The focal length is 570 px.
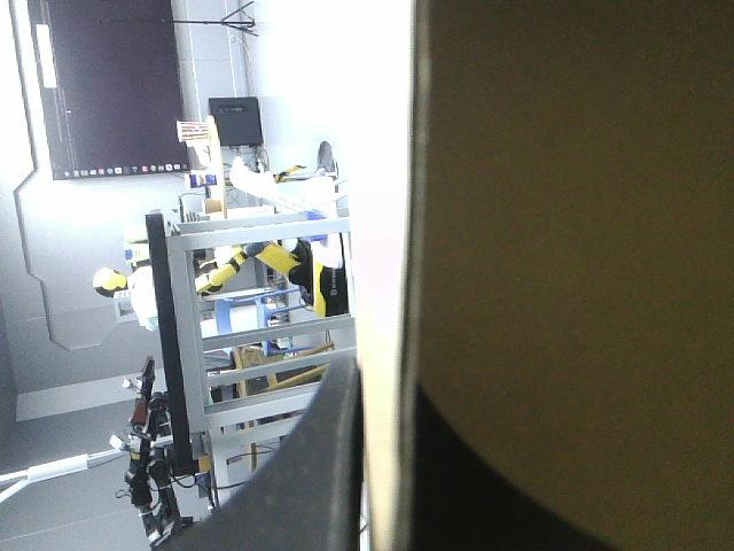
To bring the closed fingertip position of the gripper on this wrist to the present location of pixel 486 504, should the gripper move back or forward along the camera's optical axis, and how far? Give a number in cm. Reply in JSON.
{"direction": "back", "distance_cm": 5.4}

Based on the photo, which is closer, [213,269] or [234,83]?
[213,269]

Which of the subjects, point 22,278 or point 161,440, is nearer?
point 161,440

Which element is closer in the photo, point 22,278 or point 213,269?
point 213,269

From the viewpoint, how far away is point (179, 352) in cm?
166.4

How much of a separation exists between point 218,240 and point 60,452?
386.7 cm

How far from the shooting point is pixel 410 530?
0.06 meters

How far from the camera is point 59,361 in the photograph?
5081 mm

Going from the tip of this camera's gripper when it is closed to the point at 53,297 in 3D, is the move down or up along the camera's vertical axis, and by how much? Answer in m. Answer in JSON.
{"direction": "down", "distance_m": 0.408}

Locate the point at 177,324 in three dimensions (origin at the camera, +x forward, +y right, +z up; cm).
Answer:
(165.6, -53.9, -22.5)

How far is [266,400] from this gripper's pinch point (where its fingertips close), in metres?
1.80

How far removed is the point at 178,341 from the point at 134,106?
3.79 metres

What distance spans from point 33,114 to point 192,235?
386.3 centimetres

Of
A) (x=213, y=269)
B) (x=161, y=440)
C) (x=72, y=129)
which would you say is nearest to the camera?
(x=161, y=440)

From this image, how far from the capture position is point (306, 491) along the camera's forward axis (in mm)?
70

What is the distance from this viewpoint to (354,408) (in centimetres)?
9.4

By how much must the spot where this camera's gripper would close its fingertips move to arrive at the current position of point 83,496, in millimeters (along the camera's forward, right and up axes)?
(3720, -1873, -1641)

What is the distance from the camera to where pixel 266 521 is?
6.4cm

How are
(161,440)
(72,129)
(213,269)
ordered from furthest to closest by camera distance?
(72,129)
(213,269)
(161,440)

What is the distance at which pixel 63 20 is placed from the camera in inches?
181.40

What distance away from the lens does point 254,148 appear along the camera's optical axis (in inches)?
198.94

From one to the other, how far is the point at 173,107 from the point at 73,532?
3.29 meters

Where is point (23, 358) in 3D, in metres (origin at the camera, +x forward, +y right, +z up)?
(4.986, -2.949, -0.972)

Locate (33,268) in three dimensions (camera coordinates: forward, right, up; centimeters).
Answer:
(485.9, -278.8, -17.7)

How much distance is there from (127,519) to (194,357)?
2.58 m

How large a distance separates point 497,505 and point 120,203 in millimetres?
5383

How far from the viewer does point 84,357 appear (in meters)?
5.14
